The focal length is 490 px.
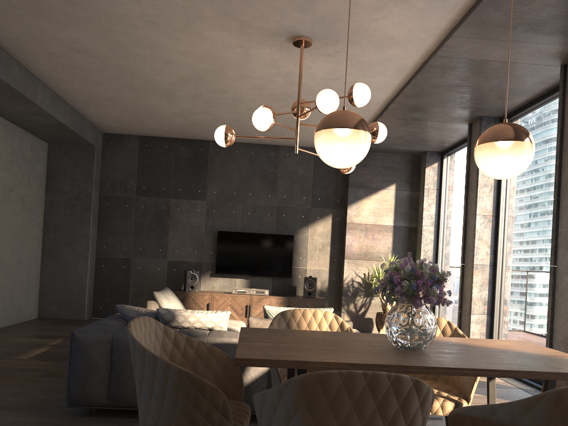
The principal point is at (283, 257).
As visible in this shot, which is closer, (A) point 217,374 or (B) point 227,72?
(A) point 217,374

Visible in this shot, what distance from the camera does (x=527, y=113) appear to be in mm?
5472

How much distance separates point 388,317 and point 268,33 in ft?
10.2

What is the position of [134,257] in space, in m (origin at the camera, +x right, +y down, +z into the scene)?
(-2.47, 0.00, 8.08)

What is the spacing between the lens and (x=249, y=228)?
26.9ft

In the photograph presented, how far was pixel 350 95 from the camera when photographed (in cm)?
394

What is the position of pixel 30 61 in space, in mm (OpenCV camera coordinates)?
(-2659, -2065, 5144)

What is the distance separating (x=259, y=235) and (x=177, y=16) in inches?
175

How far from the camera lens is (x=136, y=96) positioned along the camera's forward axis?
241 inches

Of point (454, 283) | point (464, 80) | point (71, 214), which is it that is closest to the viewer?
point (464, 80)

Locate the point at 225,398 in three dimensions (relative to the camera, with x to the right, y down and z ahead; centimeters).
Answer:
(-22, 52, 183)

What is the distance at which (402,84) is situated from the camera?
17.0 ft

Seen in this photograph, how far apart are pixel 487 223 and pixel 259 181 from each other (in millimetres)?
3768

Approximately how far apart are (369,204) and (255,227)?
6.33 ft

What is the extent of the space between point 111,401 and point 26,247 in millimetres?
4895

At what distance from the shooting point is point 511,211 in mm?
5709

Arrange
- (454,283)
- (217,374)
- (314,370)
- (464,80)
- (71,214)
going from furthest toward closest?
(71,214) → (454,283) → (464,80) → (314,370) → (217,374)

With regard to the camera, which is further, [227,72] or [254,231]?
[254,231]

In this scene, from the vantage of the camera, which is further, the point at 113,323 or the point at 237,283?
the point at 237,283

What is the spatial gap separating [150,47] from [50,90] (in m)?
2.09

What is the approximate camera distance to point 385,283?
2.07 metres

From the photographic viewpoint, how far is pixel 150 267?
8.10 metres

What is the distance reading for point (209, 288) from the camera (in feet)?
26.8
